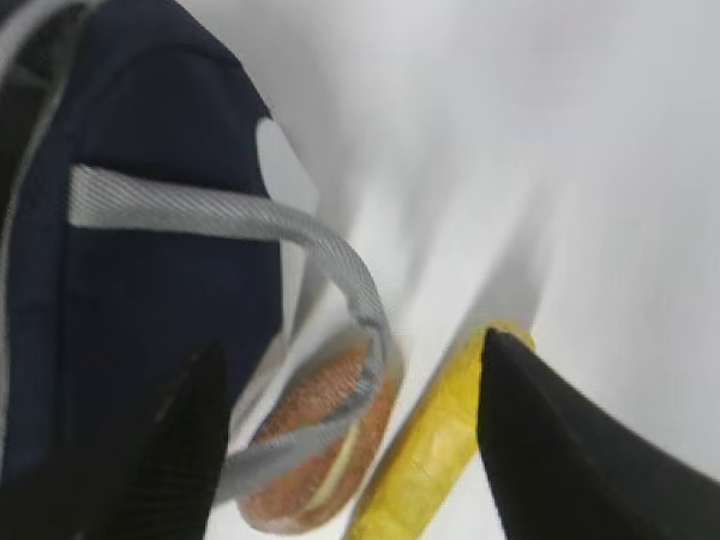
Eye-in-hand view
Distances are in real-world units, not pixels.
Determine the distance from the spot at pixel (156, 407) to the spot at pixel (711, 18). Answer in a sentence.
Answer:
The 3D distance between the spot at pixel (156, 407) and the spot at pixel (711, 18) comes to 360 millimeters.
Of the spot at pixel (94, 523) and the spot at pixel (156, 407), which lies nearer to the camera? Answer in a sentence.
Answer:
Looking at the spot at pixel (94, 523) and the spot at pixel (156, 407), the camera sits closer to the spot at pixel (94, 523).
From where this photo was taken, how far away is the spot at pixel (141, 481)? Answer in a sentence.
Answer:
The range from the camera to the spot at pixel (141, 481) is 77 millimeters.
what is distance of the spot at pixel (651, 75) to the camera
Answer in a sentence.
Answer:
The camera sees the spot at pixel (651, 75) at a depth of 329 millimeters.
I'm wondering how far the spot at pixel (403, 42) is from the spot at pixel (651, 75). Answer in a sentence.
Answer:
The distance from the spot at pixel (651, 75) to the spot at pixel (403, 42) is 141 millimeters.
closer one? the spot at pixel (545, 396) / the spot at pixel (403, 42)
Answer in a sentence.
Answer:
Out of the spot at pixel (545, 396) and the spot at pixel (403, 42), closest to the camera is the spot at pixel (545, 396).
